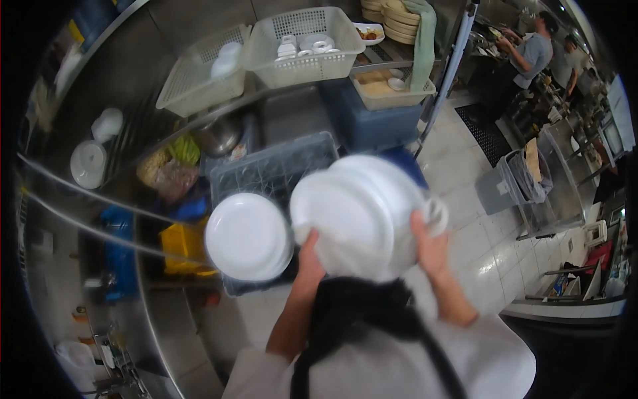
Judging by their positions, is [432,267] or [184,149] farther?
[184,149]

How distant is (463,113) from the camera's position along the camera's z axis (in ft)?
5.663

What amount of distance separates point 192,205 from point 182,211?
0.076 m

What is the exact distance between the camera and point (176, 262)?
81.6 cm

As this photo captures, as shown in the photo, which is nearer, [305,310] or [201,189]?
[305,310]

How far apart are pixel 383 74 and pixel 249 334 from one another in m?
1.855

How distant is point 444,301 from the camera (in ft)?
0.966

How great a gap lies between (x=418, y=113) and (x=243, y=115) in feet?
2.791

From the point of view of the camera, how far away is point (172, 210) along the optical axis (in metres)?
0.925

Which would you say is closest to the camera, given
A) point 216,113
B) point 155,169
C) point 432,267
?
point 432,267

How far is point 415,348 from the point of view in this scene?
0.640 ft

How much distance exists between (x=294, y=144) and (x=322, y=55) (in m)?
0.384

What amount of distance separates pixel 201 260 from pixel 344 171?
0.942 m

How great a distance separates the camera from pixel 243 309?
3.903 feet

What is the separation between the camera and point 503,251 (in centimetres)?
131.2

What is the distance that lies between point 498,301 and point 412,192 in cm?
182.1

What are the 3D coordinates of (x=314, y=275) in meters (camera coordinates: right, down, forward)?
(-0.032, 0.180, 0.450)

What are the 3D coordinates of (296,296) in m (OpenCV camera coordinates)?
(-0.073, 0.228, 0.434)

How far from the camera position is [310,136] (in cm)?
74.1

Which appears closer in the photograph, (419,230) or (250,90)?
(419,230)

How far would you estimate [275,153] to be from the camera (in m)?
0.736

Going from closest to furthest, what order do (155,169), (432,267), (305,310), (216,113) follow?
(432,267)
(305,310)
(216,113)
(155,169)

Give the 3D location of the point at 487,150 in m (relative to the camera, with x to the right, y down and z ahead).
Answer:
(1.621, -0.473, 1.592)
